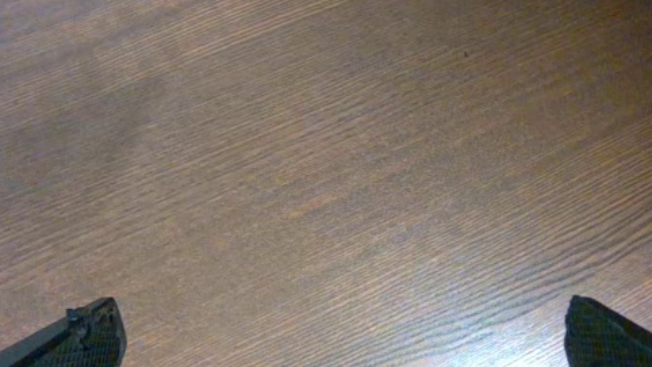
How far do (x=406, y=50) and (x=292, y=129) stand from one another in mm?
112

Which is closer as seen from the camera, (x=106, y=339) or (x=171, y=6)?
(x=106, y=339)

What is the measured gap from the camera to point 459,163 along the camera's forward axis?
12.98 inches

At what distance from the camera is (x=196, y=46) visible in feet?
1.093

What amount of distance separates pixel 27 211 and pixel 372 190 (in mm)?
240

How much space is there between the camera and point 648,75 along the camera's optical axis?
35.5 cm

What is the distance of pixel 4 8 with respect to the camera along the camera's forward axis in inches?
12.92

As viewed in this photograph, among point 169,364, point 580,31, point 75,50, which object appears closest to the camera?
point 169,364

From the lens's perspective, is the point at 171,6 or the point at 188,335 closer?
the point at 188,335

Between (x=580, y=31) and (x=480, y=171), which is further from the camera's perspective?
(x=580, y=31)

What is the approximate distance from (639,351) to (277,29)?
1.052 ft

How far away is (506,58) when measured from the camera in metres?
0.349

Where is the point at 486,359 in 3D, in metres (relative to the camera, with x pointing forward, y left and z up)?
(0.305, -0.111, -0.121)

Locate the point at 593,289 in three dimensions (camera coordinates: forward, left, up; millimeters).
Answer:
(319, -196, -77)

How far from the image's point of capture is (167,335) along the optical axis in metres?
0.295

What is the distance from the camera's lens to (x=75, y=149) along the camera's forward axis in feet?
1.027

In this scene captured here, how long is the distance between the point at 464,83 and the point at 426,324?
0.185 metres

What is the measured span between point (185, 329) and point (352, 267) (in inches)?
4.66

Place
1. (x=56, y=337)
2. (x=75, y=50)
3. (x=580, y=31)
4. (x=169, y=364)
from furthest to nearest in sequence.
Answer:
(x=580, y=31), (x=75, y=50), (x=169, y=364), (x=56, y=337)

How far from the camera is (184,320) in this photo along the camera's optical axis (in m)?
0.298

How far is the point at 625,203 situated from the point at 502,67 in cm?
14.2

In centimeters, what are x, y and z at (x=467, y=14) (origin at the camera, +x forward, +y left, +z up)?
(35.5, -11.8, 14.0)

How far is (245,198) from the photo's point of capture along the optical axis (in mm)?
315
